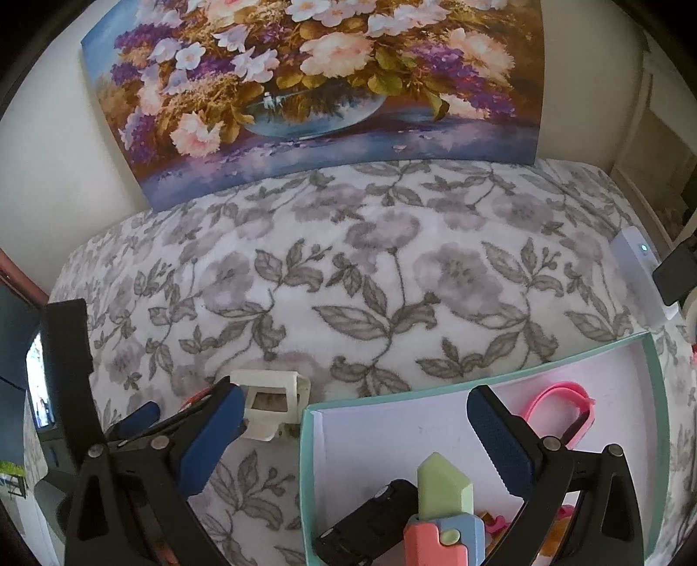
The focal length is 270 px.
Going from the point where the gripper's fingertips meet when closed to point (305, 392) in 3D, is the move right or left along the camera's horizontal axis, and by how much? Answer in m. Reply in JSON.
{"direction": "left", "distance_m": 0.035}

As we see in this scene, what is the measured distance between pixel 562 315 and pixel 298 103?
34.2 centimetres

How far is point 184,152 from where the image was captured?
27.1cm

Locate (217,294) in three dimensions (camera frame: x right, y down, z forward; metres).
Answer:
(-0.133, -0.012, 0.237)

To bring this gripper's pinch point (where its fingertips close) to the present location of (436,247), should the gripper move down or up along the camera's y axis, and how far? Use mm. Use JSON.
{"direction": "up", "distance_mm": 89}

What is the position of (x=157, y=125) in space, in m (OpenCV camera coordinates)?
(-0.268, -0.249, 0.228)

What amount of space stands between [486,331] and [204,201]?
38.5 centimetres

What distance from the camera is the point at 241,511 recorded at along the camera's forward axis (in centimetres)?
14.5

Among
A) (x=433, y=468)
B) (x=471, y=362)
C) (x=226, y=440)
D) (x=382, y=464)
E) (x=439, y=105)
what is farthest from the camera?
(x=439, y=105)

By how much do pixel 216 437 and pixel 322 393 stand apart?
0.348 feet

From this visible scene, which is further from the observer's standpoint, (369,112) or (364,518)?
(369,112)

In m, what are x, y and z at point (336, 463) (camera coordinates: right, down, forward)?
(-0.011, 0.104, 0.155)

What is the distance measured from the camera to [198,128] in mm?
246

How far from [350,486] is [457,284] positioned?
170mm

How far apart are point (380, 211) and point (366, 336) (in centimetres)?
12.8

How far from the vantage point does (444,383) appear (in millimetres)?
172

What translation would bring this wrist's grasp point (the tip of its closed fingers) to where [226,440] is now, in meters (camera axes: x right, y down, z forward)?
(-0.051, 0.016, -0.042)

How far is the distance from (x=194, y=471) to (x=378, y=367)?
0.462ft

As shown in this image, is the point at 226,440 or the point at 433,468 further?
the point at 433,468

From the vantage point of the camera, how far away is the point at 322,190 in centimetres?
28.3

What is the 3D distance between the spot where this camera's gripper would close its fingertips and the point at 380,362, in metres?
0.059

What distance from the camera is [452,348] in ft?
0.594

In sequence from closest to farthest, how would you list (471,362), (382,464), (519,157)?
(382,464) < (471,362) < (519,157)

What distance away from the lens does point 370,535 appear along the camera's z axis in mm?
111

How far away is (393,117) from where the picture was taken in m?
0.246

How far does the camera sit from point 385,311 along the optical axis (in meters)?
0.203

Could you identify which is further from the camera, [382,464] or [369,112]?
[369,112]
